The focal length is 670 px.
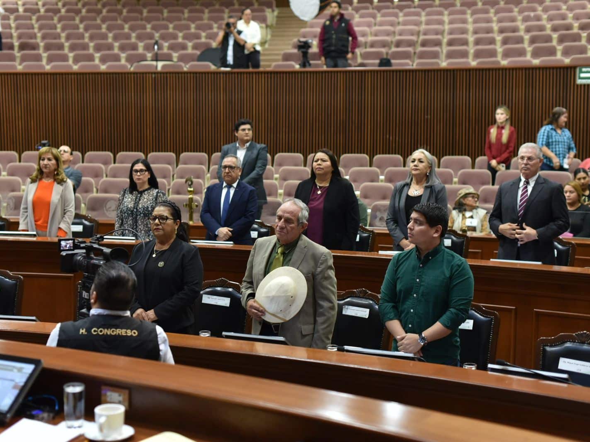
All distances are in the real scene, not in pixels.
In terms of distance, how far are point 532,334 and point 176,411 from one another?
8.69ft

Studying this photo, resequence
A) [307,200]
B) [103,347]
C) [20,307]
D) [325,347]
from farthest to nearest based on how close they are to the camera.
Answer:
1. [307,200]
2. [20,307]
3. [325,347]
4. [103,347]

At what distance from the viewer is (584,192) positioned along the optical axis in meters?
6.31

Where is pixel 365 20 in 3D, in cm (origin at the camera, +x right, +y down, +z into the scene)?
(116, -329, 1108)

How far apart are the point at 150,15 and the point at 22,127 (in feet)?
13.3

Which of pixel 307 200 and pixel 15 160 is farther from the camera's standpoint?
pixel 15 160

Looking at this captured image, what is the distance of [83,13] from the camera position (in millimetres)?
12895

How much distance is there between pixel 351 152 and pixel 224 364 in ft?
23.8

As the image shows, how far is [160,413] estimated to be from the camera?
1736 mm

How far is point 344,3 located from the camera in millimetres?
12742

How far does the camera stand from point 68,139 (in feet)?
31.8

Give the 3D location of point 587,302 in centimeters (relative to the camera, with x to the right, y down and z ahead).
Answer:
(158, 44, 367)

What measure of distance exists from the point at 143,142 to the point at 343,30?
126 inches

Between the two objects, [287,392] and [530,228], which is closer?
[287,392]

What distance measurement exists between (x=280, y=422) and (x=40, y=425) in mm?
646

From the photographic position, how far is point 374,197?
7.17 m

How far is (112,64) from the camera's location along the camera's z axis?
10507mm

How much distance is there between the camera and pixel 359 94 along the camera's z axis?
9193mm

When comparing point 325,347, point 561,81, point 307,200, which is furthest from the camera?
point 561,81

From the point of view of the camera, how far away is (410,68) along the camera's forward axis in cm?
901

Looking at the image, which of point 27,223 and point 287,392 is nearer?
point 287,392

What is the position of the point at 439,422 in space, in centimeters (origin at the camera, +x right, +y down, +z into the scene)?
(32, 44, 149)

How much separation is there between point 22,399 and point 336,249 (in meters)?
2.83
